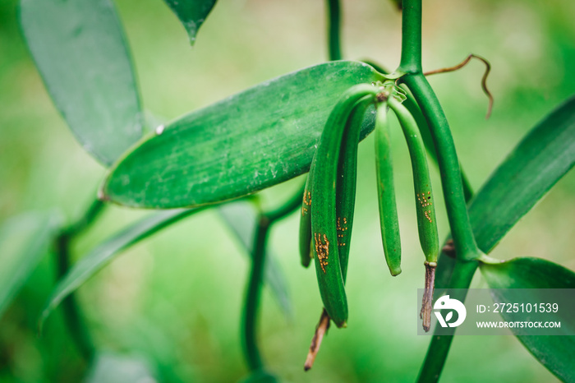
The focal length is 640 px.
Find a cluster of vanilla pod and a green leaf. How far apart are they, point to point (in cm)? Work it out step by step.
Cluster of vanilla pod: pixel (342, 200), depth ≈ 33.6 cm
Green leaf: pixel (237, 142), depth ≈ 36.6 cm
Offset in the image plane ≈ 6.6 cm
Depth offset = 36.6 - 33.6 = 3.0 cm
Total distance = √(offset in the image plane² + depth offset²) = √(6.6² + 3.0²) = 7.2 cm
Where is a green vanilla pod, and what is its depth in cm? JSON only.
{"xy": [329, 204], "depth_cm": 32.4}
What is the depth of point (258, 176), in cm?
36.0
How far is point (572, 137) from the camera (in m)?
0.428
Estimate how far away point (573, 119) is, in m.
0.435
